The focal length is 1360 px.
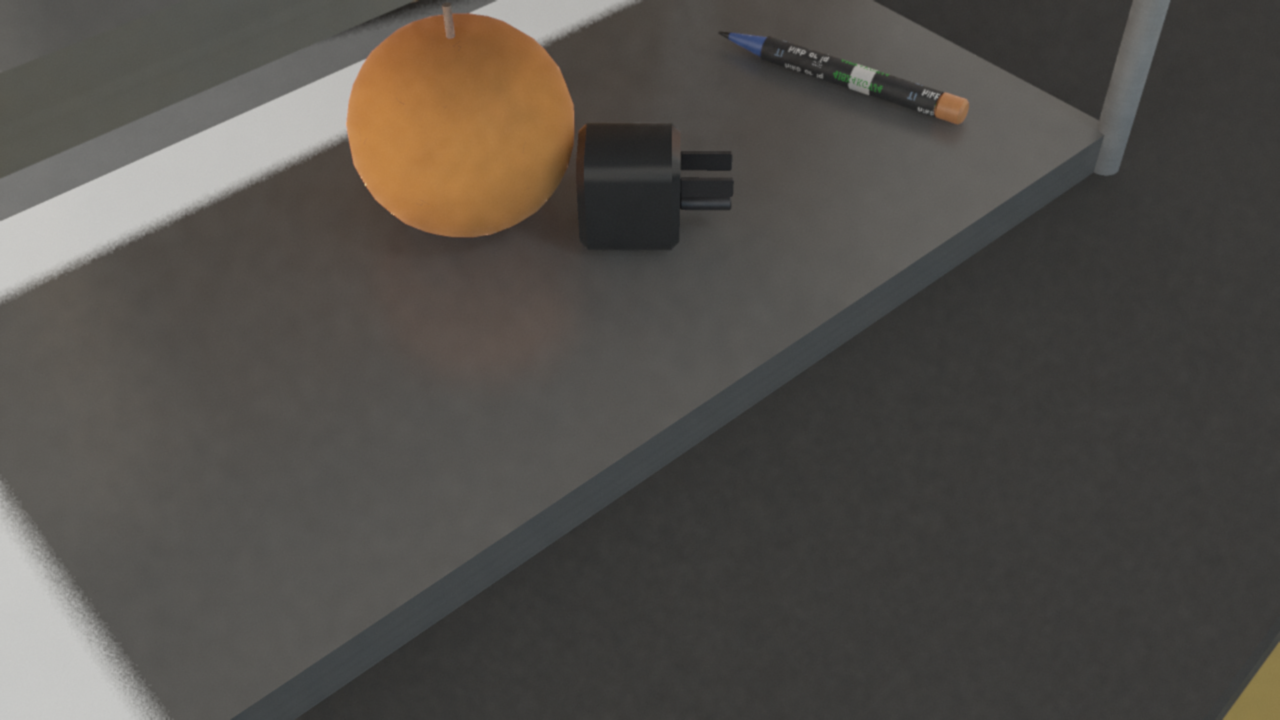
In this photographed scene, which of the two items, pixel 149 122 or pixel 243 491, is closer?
pixel 243 491

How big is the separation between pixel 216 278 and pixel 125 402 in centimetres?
5.3

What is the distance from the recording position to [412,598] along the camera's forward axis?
332 mm

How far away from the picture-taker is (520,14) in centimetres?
51.5

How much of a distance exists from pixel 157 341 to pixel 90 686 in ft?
0.373

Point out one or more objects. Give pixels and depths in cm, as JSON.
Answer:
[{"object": "pen", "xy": [855, 76], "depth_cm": 47.1}]

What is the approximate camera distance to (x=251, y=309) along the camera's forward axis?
0.403 m

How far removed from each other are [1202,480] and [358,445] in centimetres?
23.1

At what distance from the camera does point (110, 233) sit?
1.404 feet

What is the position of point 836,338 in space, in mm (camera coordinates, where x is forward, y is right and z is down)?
(408, 59, -6)

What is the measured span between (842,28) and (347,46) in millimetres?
190

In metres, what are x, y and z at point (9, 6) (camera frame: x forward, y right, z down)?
(0.202, -0.094, -0.053)

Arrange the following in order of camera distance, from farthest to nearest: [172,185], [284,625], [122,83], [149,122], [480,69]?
[149,122] → [172,185] → [480,69] → [284,625] → [122,83]

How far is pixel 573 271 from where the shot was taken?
41.4 cm

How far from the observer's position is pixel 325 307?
15.89 inches

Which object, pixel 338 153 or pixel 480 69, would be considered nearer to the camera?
pixel 480 69

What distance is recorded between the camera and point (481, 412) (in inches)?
14.71

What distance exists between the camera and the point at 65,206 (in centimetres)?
43.8
